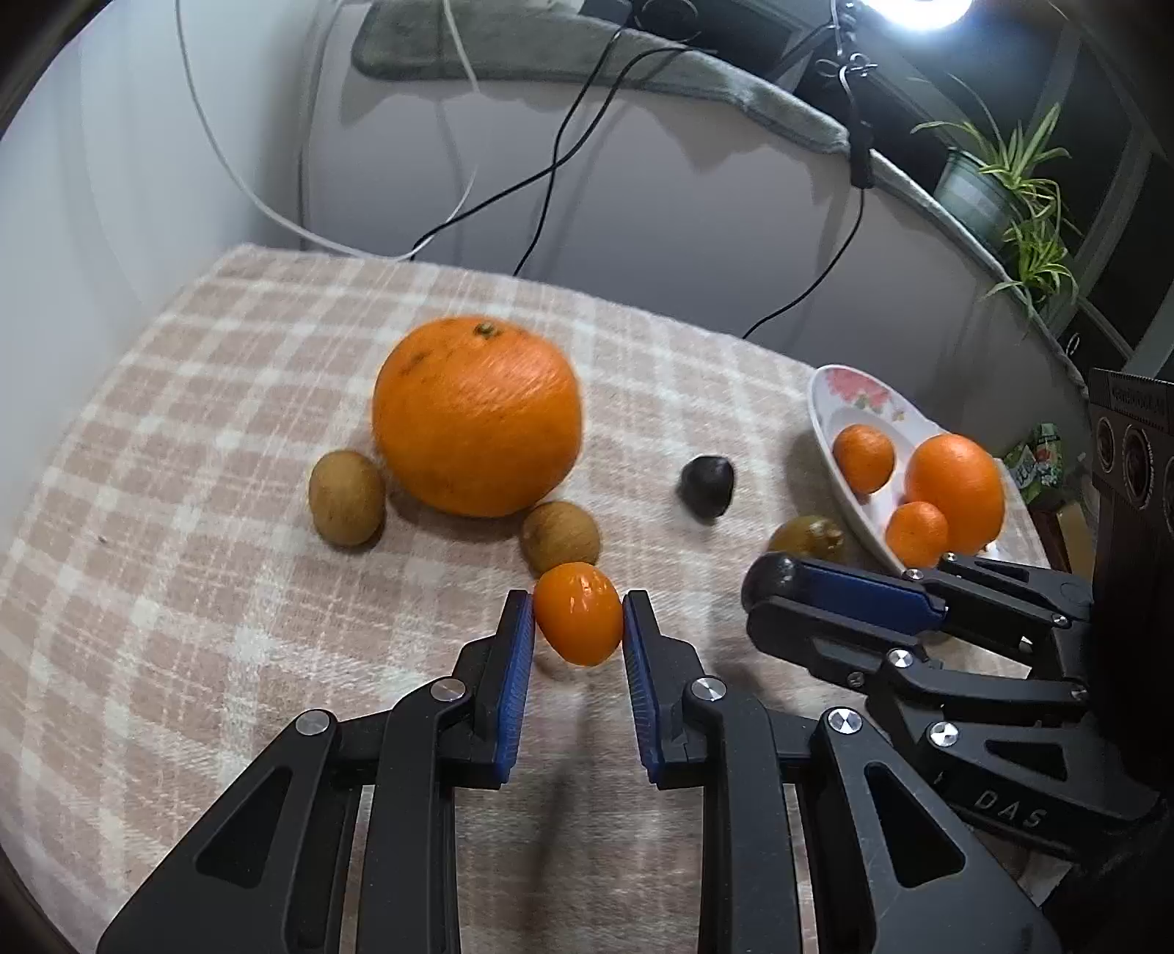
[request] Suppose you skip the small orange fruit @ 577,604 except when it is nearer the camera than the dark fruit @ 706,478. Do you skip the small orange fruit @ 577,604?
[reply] no
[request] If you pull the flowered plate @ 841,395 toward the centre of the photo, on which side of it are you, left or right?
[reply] left
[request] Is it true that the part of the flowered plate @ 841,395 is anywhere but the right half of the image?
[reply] no
